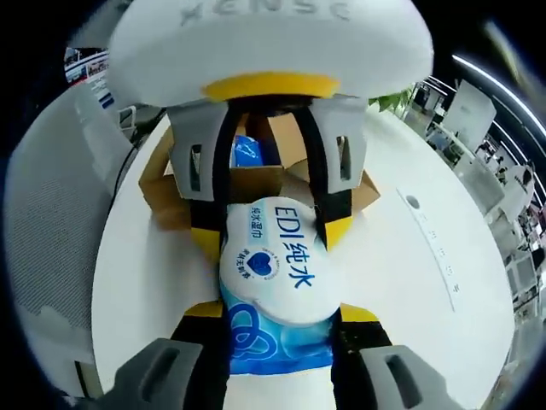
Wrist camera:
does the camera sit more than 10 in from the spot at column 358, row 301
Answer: No
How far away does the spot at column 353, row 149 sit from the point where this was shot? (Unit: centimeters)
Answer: 8.5 cm
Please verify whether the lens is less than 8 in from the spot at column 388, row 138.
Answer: No
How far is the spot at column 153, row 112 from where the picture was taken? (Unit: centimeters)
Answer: 121.7 cm
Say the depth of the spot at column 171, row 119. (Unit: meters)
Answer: 0.065 m
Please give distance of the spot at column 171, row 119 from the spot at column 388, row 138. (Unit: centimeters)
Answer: 67.2 cm
